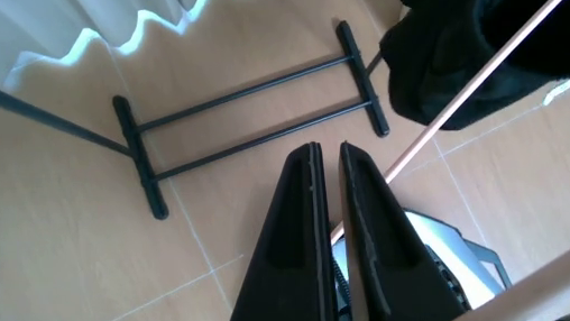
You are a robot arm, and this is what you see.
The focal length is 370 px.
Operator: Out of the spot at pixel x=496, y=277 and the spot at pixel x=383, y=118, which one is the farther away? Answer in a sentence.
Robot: My answer is the spot at pixel x=383, y=118.
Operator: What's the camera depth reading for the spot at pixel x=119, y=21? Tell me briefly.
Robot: 1.25 m, roughly.
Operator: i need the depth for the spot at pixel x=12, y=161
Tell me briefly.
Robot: Depth: 1.24 m.
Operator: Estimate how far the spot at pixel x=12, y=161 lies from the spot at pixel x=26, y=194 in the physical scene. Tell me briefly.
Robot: Roughly 0.12 m.
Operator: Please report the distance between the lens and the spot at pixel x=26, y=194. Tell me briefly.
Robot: Maybe 1.22 m.
